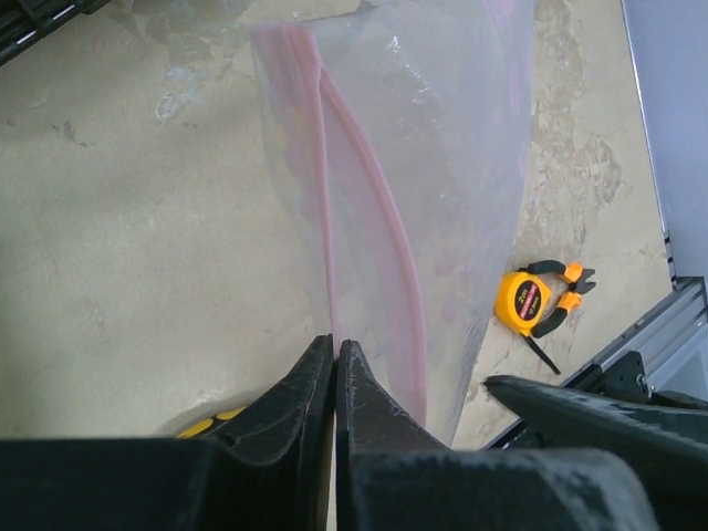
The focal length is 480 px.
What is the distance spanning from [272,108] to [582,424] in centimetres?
29.0

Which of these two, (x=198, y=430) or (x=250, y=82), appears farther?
(x=250, y=82)

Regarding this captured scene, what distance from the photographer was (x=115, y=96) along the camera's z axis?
29.9cm

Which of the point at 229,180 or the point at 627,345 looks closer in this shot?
the point at 229,180

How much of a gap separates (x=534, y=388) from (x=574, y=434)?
21mm

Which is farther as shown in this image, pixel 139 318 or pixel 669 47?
pixel 669 47

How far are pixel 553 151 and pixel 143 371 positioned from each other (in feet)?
1.492

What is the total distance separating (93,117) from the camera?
293 mm

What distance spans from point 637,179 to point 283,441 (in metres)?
0.668

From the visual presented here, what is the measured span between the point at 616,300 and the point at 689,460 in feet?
1.670

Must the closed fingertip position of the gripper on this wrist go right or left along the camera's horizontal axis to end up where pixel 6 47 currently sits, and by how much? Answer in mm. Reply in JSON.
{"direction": "left", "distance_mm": 128}

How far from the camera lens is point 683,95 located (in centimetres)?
61.9

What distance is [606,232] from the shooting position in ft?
1.875

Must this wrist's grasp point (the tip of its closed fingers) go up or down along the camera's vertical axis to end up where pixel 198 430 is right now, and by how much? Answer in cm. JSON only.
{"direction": "down", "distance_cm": 8.2}

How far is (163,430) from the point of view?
0.317m

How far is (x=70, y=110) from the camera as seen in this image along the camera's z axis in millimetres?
287

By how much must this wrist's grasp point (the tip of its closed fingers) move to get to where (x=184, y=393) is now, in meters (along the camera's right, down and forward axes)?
(-0.110, 0.061, 0.175)

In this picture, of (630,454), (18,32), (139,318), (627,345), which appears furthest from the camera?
(627,345)

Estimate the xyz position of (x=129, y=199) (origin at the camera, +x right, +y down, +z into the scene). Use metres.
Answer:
(-0.142, -0.042, 0.304)

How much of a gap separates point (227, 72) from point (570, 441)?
30.8 centimetres

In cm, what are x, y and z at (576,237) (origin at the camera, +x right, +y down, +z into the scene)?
(25.5, -3.2, 54.0)

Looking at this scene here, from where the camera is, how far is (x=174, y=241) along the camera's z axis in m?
0.318

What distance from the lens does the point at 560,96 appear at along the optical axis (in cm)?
52.1

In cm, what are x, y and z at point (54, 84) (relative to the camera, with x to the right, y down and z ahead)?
(-17.7, -10.7, 28.2)

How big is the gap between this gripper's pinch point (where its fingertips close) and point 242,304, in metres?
0.209

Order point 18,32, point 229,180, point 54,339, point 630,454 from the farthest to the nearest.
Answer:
point 229,180 > point 54,339 > point 18,32 > point 630,454

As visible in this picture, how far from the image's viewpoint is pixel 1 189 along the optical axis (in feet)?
0.887
